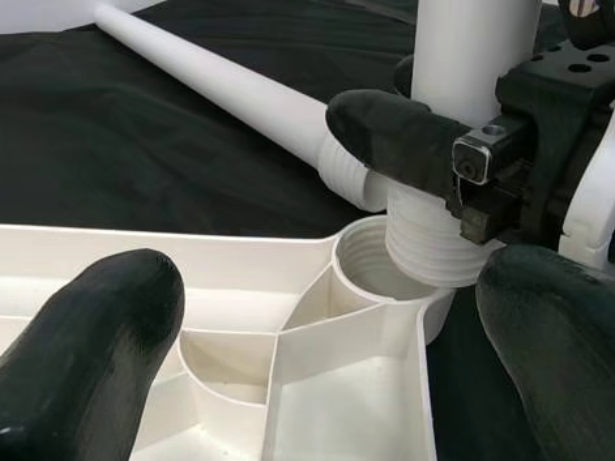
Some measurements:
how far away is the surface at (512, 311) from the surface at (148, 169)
260 millimetres
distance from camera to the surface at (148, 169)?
310 millimetres
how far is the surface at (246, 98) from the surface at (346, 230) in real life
145 millimetres
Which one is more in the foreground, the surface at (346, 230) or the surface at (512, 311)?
The surface at (512, 311)
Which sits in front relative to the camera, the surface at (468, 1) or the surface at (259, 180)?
The surface at (468, 1)
